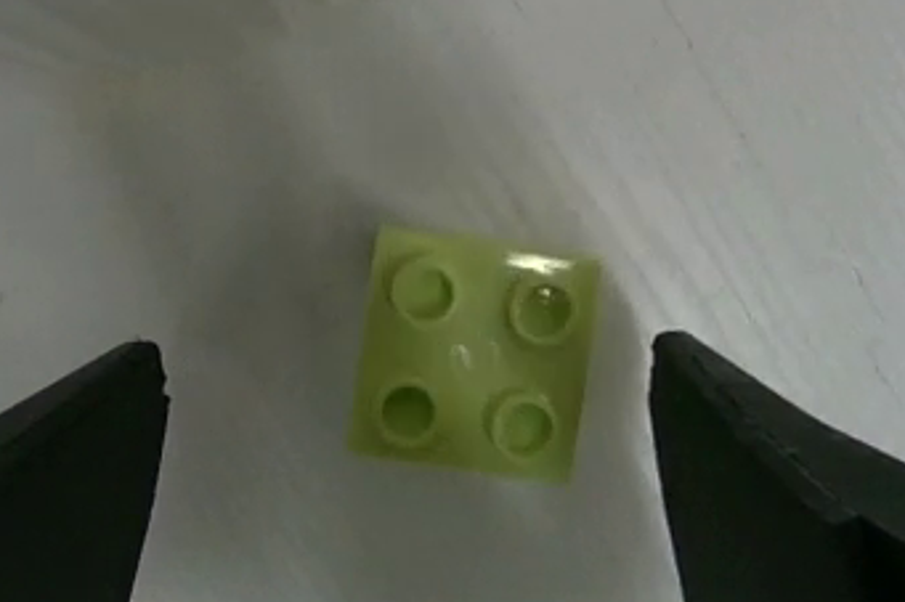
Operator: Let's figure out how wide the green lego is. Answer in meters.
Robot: 0.03 meters wide.
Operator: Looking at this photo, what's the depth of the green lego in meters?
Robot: I'd say 0.14 meters.
